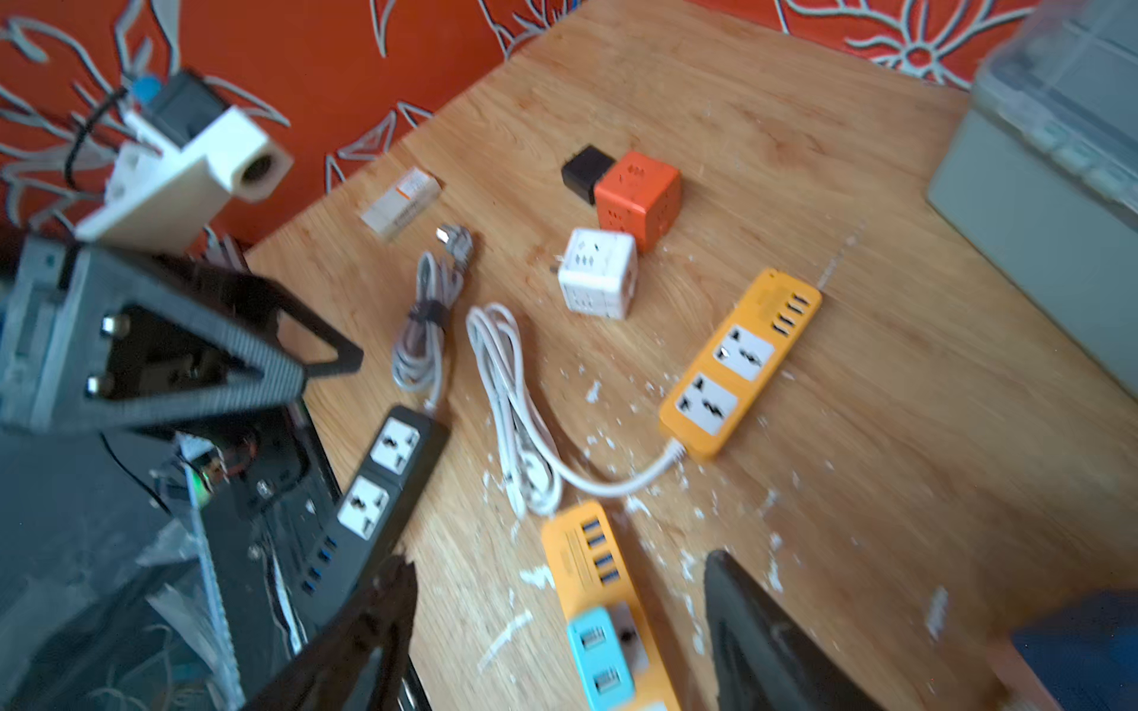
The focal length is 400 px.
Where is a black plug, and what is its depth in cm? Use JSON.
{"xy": [365, 527], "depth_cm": 31.8}
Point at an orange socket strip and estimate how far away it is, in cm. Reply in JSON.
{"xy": [737, 364], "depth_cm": 31.0}
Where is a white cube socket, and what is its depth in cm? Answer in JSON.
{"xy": [598, 268], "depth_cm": 34.7}
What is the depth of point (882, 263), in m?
0.350
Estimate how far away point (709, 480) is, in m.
0.306
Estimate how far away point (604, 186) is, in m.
0.383
